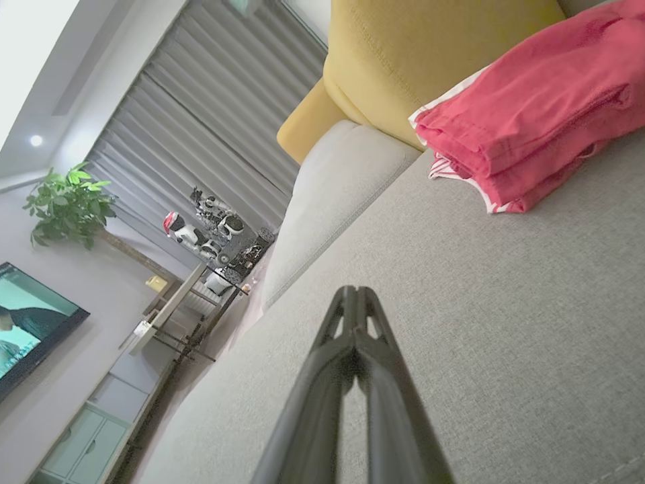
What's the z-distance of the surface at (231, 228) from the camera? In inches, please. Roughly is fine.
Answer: 147 in
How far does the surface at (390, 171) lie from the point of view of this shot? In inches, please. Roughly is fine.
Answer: 29 in
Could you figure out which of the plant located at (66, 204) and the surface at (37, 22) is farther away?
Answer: the plant located at (66, 204)
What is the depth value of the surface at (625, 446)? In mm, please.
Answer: 124 mm
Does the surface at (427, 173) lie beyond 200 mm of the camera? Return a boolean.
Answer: true
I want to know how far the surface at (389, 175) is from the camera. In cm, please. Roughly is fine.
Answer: 74 cm
